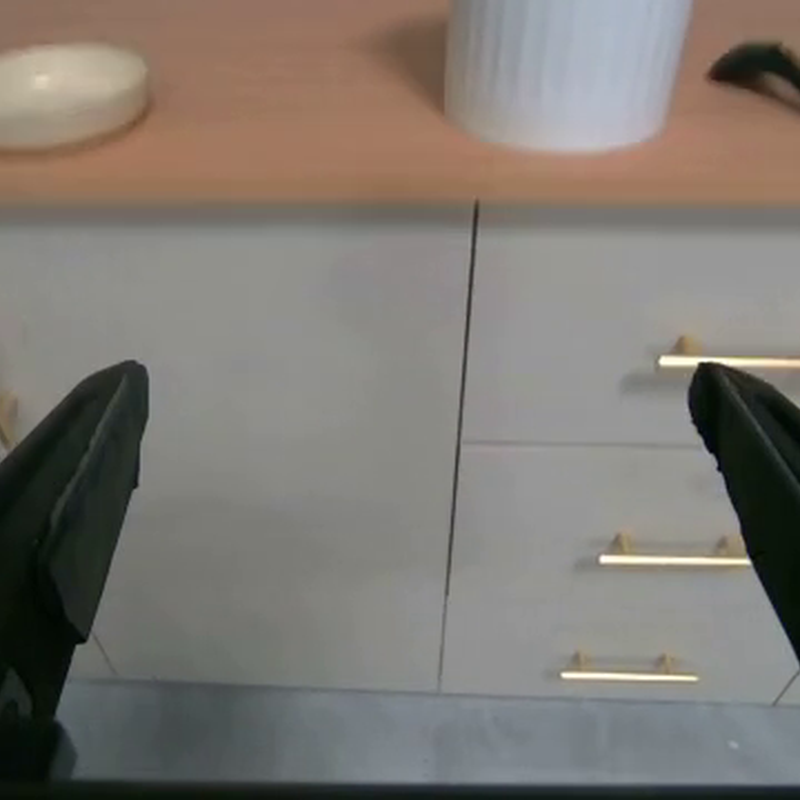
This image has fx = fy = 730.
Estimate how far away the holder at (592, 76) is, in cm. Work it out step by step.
Actual size: about 13.3 cm
Edges: (445, 76), (674, 76)
Apparent size = 674 - 445 = 229 px
Depth = focal length * actual size / apparent size = 730 * 13.3 / 229 = 42.4 cm
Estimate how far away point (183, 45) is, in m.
0.572
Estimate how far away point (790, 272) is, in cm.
45.9
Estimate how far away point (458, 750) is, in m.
0.912
